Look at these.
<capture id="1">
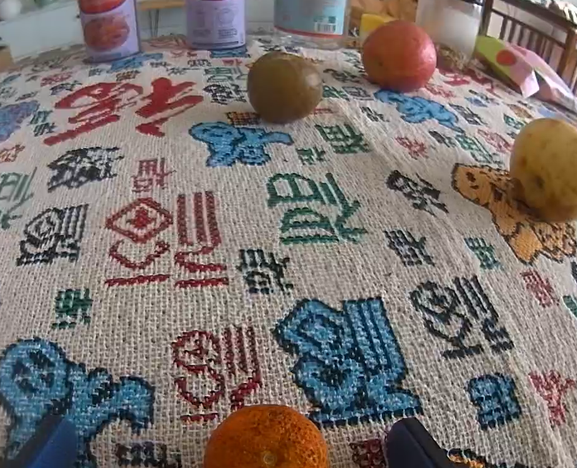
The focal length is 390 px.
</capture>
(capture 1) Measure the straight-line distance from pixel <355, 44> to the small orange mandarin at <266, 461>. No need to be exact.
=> about 47 cm
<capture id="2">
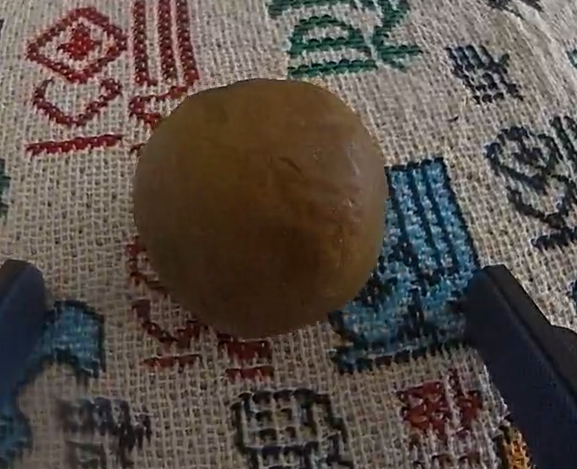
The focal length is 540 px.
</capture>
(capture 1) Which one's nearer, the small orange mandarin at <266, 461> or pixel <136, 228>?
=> the small orange mandarin at <266, 461>
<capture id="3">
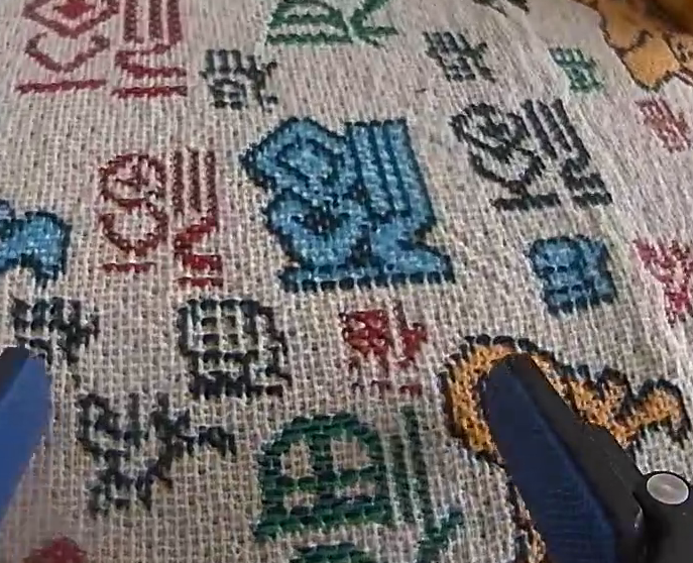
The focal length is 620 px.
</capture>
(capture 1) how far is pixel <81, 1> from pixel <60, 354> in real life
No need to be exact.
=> about 38 cm
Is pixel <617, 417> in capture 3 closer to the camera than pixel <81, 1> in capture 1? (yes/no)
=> yes
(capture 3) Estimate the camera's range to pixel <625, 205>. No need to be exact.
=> about 16 cm
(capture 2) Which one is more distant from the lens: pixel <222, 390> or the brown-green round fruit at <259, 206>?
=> pixel <222, 390>
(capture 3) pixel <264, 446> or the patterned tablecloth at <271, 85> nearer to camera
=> pixel <264, 446>
